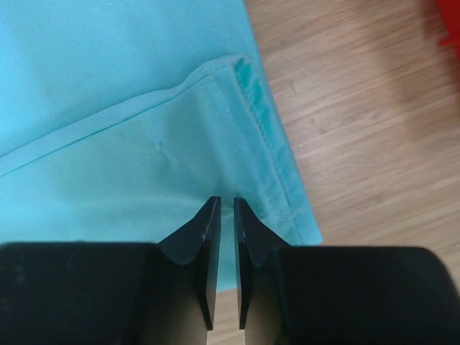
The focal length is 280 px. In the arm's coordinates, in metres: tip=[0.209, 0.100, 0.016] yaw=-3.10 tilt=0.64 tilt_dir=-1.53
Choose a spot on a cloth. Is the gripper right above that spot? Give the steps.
Cloth: at (125, 172)
Spot straight below the gripper: (225, 204)
Error right in the picture ≈ -0.053 m
Error up in the picture ≈ 0.018 m
Picture right, in the arm's axes = (cos(yaw), sin(yaw)) = (cos(-3.10), sin(-3.10)) = (-0.999, -0.042)
Picture up, in the arm's axes = (-sin(yaw), cos(yaw)) = (0.042, -0.999)
Move = error right * picture right + error up * picture up = -0.053 * (-0.999, -0.042) + 0.018 * (0.042, -0.999) = (0.054, -0.016) m
Target = tip + move = (0.209, 0.100) + (0.054, -0.016) = (0.263, 0.084) m
Length of the move = sqrt(0.054^2 + (-0.016)^2) = 0.056 m
Lined up (within 0.02 m)? 0.056 >= 0.02, so no
